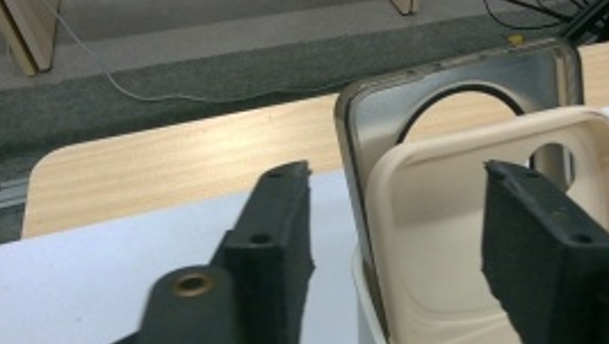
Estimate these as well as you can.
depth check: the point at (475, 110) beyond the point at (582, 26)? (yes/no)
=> No
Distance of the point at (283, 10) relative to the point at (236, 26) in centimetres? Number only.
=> 18.7
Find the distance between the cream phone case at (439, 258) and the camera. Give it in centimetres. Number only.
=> 14.0
